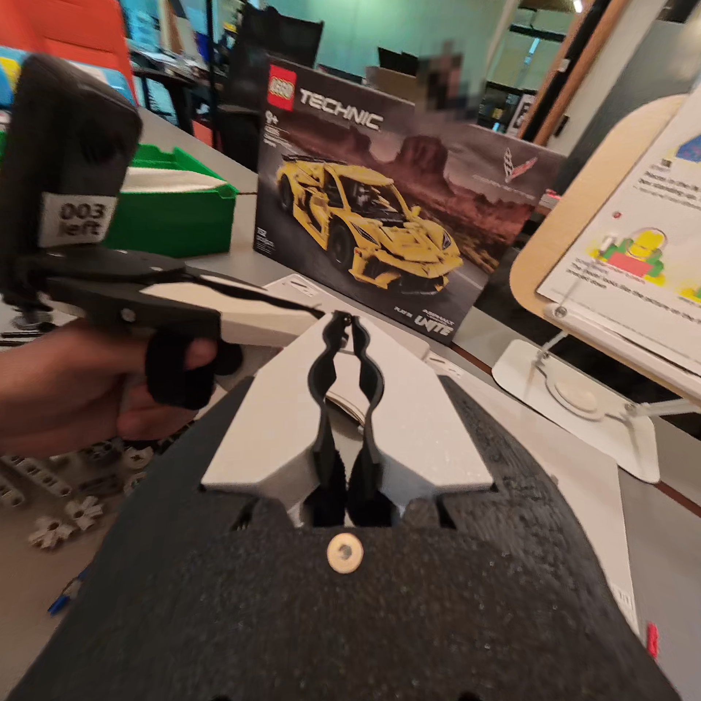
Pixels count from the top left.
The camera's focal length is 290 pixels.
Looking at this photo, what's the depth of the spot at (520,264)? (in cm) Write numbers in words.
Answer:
thirty-six centimetres
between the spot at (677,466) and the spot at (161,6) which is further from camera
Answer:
the spot at (161,6)
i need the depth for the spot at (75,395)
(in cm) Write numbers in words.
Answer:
sixteen centimetres
